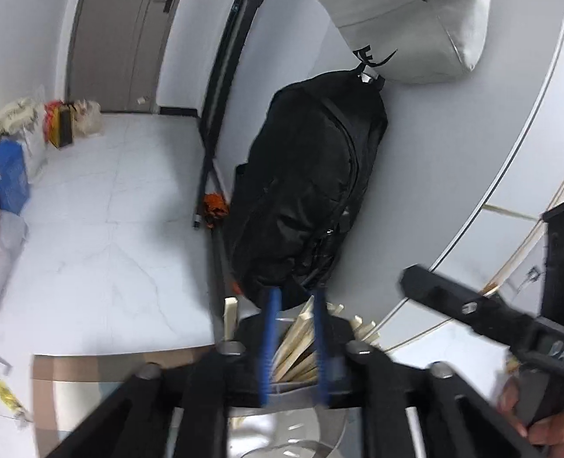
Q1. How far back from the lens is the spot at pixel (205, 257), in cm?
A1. 98.4 cm

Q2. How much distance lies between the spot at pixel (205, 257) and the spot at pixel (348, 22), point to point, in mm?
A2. 898 mm

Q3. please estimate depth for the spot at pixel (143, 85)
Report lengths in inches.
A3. 69.2 in

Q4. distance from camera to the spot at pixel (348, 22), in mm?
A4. 237 mm

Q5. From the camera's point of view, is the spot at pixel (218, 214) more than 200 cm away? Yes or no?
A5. No

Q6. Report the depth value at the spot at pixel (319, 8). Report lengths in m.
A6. 0.552 m

